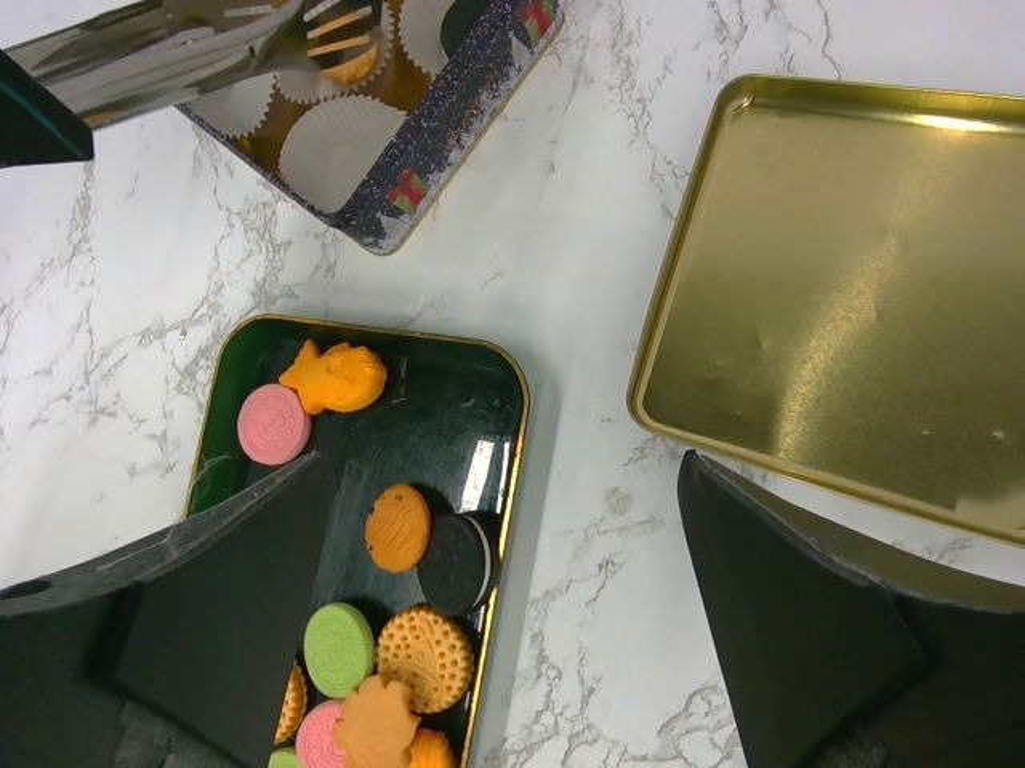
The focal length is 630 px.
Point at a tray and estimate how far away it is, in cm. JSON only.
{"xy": [835, 343], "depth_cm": 26.8}
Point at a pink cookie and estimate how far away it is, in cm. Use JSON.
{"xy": [276, 424], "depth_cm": 34.1}
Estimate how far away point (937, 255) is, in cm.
26.2
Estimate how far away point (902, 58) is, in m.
0.282
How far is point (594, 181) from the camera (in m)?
0.318
